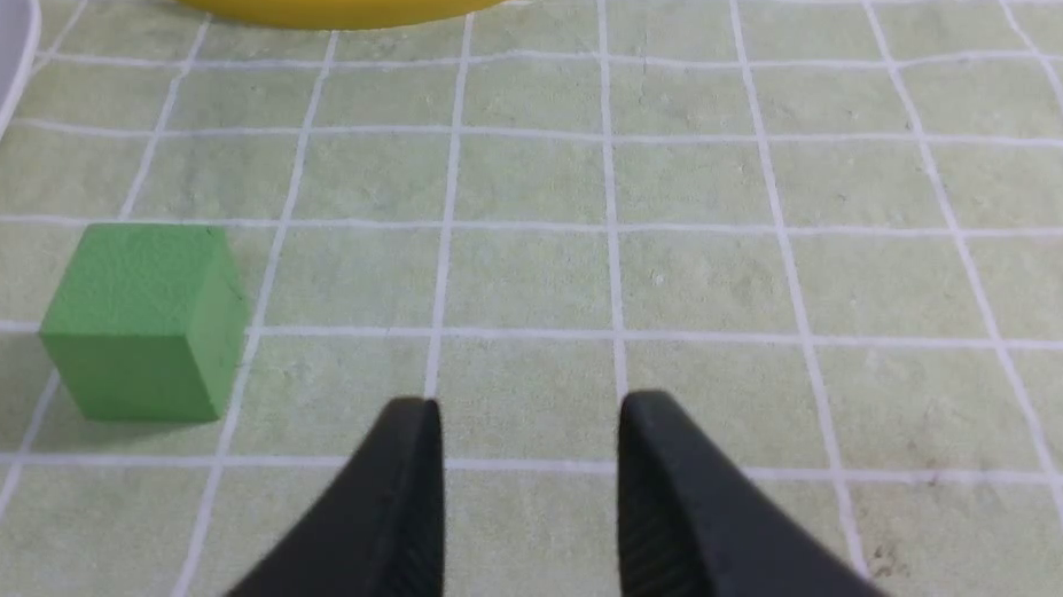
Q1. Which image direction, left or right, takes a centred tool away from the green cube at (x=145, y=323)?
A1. Right.

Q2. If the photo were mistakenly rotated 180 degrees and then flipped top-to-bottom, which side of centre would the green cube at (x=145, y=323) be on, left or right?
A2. Right.

